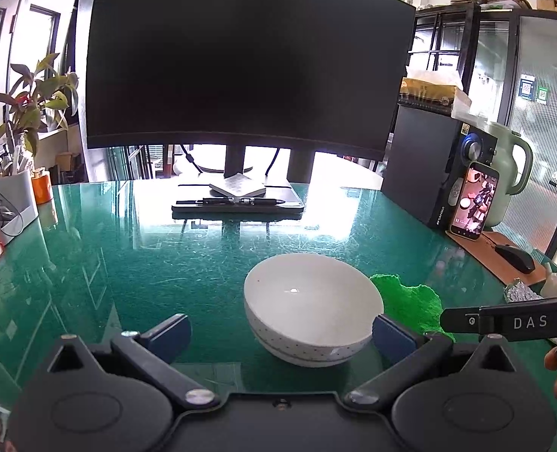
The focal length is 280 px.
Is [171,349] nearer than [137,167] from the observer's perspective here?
Yes

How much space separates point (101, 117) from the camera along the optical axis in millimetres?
366

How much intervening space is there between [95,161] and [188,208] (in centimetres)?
182.1

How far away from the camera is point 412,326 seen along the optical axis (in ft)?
0.80

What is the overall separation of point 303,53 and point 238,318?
0.40 m

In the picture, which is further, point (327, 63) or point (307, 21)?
point (327, 63)

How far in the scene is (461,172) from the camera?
1.526 feet

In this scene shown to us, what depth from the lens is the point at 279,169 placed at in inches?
32.29

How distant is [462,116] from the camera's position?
18.05 inches

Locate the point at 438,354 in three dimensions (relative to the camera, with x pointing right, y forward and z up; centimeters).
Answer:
(5.2, 7.3, -4.1)

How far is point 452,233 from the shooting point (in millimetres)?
504

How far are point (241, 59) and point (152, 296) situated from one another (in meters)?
0.36

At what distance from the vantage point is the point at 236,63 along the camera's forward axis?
1.241ft

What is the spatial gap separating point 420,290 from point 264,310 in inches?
7.47

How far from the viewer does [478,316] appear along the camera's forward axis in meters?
0.13

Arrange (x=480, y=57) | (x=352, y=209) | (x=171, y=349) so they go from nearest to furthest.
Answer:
(x=171, y=349) → (x=352, y=209) → (x=480, y=57)

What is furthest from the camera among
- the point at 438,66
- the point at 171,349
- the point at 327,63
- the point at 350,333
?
the point at 438,66

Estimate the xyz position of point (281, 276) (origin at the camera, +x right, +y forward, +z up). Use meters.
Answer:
(0.003, 0.240, -0.044)

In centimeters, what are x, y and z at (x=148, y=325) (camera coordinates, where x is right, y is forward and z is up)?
(-11.7, 22.2, -8.8)

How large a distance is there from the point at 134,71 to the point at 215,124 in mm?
165

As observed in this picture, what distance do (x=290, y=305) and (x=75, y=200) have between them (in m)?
0.47

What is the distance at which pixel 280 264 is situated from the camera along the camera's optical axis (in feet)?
0.81

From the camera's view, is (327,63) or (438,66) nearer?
(327,63)
